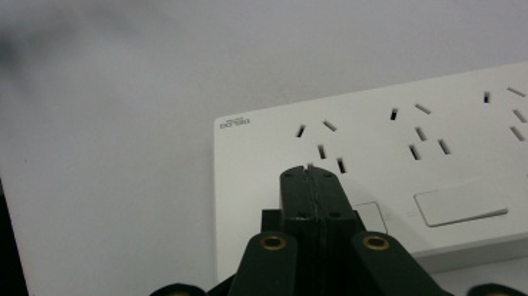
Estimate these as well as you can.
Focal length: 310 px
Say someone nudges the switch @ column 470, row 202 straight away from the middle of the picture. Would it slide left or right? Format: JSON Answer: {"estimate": "right"}
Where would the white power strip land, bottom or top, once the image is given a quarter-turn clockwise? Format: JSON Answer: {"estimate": "bottom"}
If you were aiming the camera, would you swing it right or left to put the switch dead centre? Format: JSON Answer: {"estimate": "right"}
